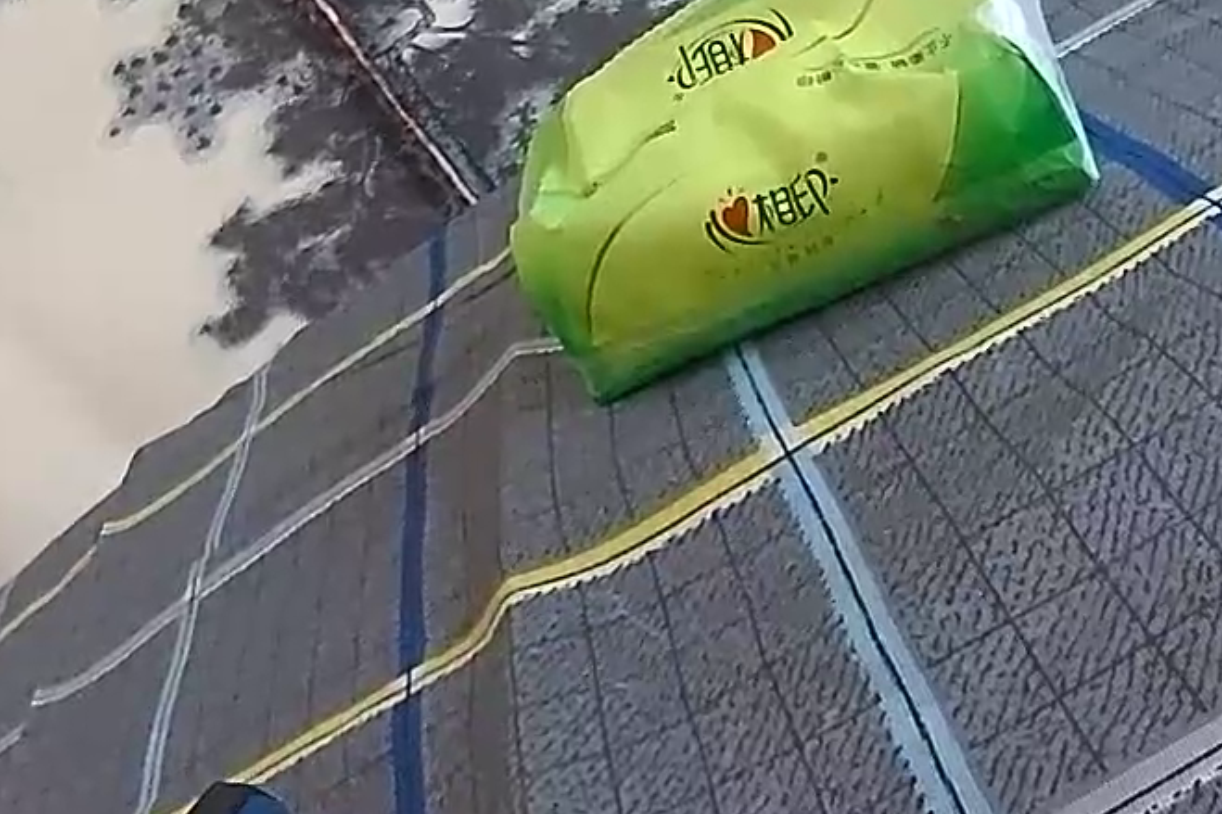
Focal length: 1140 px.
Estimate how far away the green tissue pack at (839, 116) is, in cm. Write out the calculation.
True size ≈ 13.6 cm
Edge pixels: (509, 260), (1047, 26)
Size in pixels = √((1047 - 509)² + (260 - 26)²) = 587 px
Depth = focal length × true size / size in pixels = 1140 × 13.6 / 587 = 26.4 cm
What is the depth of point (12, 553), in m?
0.68
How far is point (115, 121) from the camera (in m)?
0.55
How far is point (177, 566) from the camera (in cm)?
38.7
